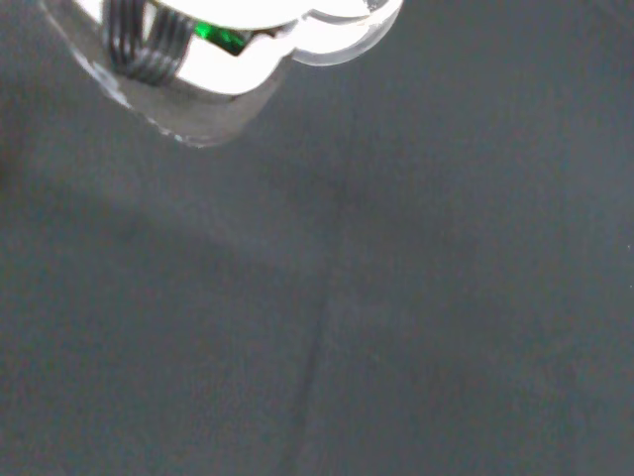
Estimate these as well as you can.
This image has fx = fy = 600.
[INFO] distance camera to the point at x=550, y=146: 0.54 m
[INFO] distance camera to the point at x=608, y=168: 0.58 m
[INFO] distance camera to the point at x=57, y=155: 0.31 m
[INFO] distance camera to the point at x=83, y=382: 0.29 m
